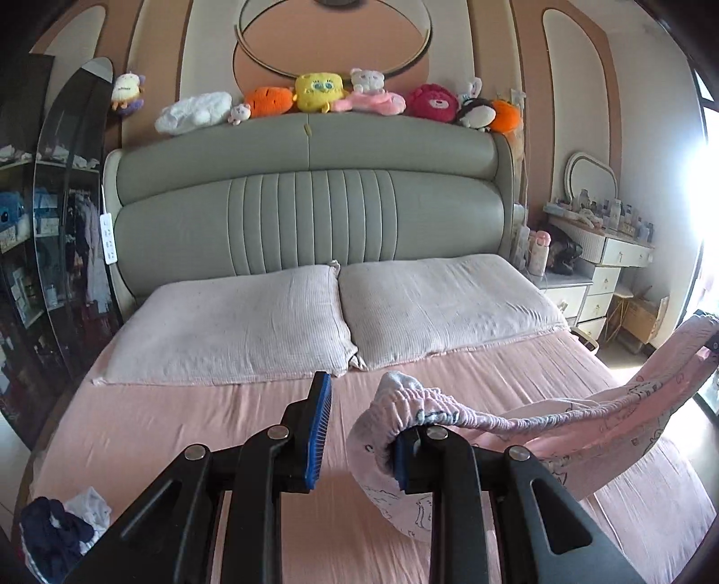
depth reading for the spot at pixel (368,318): 27 inches.
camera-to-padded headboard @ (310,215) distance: 32 inches.
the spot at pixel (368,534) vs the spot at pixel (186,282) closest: The spot at pixel (368,534).
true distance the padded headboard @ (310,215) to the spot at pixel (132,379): 27 inches.
